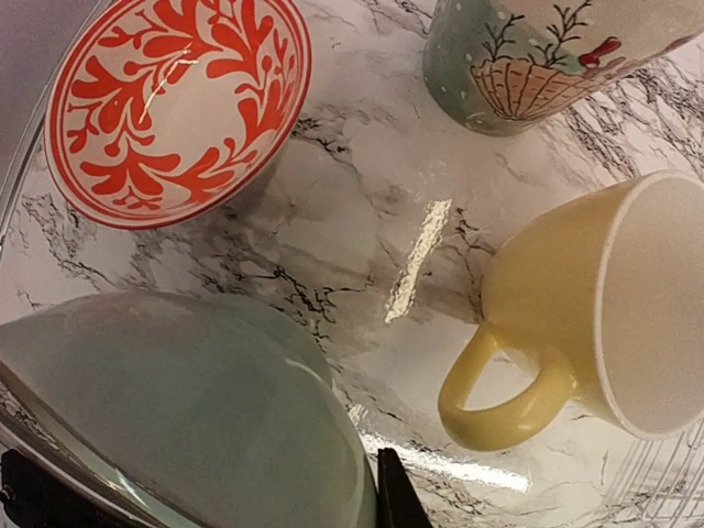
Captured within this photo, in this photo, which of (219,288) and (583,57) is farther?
(219,288)

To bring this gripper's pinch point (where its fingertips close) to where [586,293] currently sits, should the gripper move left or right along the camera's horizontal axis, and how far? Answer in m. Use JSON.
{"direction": "right", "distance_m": 0.054}

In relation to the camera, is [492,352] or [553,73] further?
[492,352]

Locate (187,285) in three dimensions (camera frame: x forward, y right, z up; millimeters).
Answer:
(169, -84, -7)

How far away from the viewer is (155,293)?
0.517 feet

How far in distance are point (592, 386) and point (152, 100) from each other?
0.208 m

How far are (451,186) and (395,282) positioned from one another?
0.182ft

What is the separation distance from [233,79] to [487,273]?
0.153 metres

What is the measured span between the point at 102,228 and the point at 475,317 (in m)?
0.201

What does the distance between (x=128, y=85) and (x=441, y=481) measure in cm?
25.7

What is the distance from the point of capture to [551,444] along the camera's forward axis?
0.180m

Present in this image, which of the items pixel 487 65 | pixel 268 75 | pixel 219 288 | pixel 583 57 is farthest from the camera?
pixel 219 288

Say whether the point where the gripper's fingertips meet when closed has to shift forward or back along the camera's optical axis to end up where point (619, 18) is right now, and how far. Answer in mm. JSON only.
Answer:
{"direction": "back", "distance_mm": 30}

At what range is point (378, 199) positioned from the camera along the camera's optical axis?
0.175 m

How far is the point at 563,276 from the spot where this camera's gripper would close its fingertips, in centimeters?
7.6

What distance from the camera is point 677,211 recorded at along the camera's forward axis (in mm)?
89

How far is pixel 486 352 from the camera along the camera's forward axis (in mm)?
144

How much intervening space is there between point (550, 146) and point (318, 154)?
0.421 feet

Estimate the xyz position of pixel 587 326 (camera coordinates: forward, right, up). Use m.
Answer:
(0.077, 0.055, -0.013)

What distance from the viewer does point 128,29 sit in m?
0.120

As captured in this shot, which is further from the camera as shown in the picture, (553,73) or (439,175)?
(439,175)

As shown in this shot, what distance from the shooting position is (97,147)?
0.130 metres

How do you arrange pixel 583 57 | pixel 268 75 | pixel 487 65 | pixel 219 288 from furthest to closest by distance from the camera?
pixel 219 288 → pixel 268 75 → pixel 487 65 → pixel 583 57

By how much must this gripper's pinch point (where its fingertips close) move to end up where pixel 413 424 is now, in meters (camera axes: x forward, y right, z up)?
(0.082, 0.026, -0.024)

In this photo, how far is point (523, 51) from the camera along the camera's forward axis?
10.0cm

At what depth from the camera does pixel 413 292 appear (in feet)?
0.577

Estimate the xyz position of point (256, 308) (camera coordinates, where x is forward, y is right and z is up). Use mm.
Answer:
(168, -48, -17)
